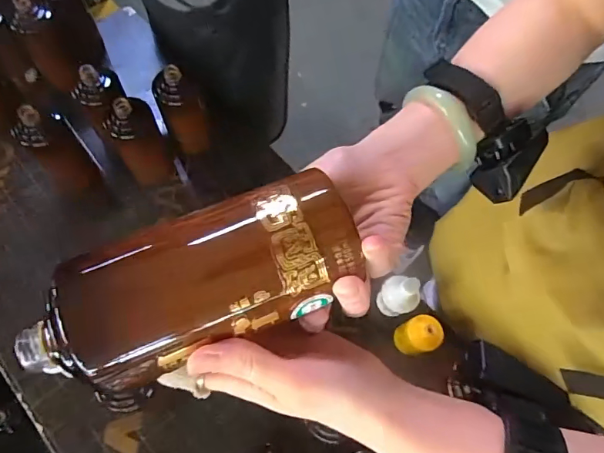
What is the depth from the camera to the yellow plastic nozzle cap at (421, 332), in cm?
67.1
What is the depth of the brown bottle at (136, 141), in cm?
78.9
